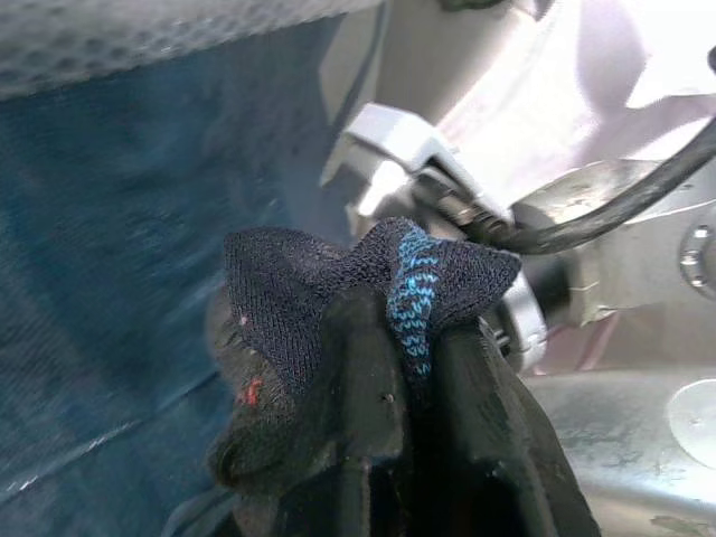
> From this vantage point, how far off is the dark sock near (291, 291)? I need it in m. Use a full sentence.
The distance from the camera to the dark sock near (291, 291) is 0.11 metres.
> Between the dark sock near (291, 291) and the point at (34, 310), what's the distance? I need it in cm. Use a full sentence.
Between the dark sock near (291, 291) and the point at (34, 310), the distance is 14 centimetres.
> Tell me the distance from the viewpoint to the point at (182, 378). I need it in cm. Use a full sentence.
Along the camera's viewing axis, the point at (182, 378) is 28 centimetres out.
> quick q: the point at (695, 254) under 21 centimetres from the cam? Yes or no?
Yes.
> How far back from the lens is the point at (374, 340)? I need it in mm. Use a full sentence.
Seen from the camera, the point at (374, 340) lies at a depth of 69 millimetres.
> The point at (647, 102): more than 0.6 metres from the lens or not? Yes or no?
No.
